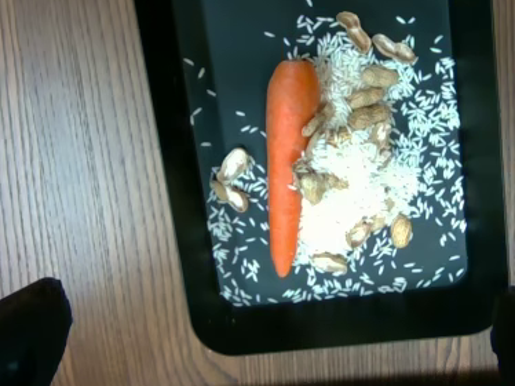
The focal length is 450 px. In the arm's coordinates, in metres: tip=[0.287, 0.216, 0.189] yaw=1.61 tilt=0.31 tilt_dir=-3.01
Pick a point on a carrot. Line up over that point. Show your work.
Carrot: pixel (295, 87)
Where the gripper would land: (289, 163)
Gap right in the picture ~ 0.003 m
Gap up in the picture ~ 0.044 m
Picture right, in the arm's axes = (cos(yaw), sin(yaw)) = (cos(1.61), sin(1.61)) = (-0.039, 0.999)
Picture up, in the arm's axes = (-sin(yaw), cos(yaw)) = (-0.999, -0.039)
Move = gap right * picture right + gap up * picture up = 0.003 * (-0.039, 0.999) + 0.044 * (-0.999, -0.039) = (-0.044, 0.001) m
Target = tip + move = (0.287, 0.216) + (-0.044, 0.001) = (0.243, 0.217) m
Distance to move = sqrt((-0.044)**2 + 0.001**2) = 0.044 m
Lined up before the move (within 0.02 m)? 0.044 >= 0.02, so no
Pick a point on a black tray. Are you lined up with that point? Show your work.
Black tray: pixel (448, 310)
Where the gripper would land: (289, 163)
Gap right in the picture ~ 0.107 m
Gap up in the picture ~ -0.100 m
Picture right, in the arm's axes = (cos(yaw), sin(yaw)) = (cos(1.61), sin(1.61)) = (-0.039, 0.999)
Picture up, in the arm's axes = (-sin(yaw), cos(yaw)) = (-0.999, -0.039)
Move = gap right * picture right + gap up * picture up = 0.107 * (-0.039, 0.999) + (-0.100) * (-0.999, -0.039) = (0.096, 0.111) m
Target = tip + move = (0.287, 0.216) + (0.096, 0.111) = (0.383, 0.327) m
Distance to move = sqrt(0.096**2 + 0.111**2) = 0.147 m
Lined up (within 0.02 m)? 0.147 >= 0.02, so no
